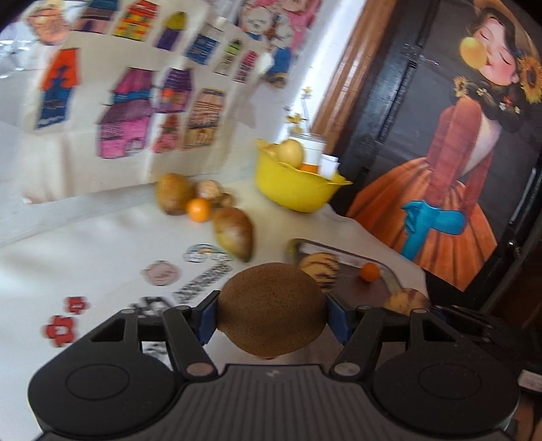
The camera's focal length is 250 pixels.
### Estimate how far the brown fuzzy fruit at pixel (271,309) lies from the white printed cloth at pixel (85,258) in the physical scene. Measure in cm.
20.9 cm.

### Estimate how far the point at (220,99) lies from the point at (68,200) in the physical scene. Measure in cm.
27.2 cm.

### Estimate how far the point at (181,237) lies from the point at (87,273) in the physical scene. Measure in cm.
13.4 cm.

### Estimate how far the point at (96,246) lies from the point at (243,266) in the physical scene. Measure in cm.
17.8 cm.

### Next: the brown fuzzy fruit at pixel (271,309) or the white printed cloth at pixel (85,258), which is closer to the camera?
The brown fuzzy fruit.

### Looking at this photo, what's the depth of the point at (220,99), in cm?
35.5 cm.

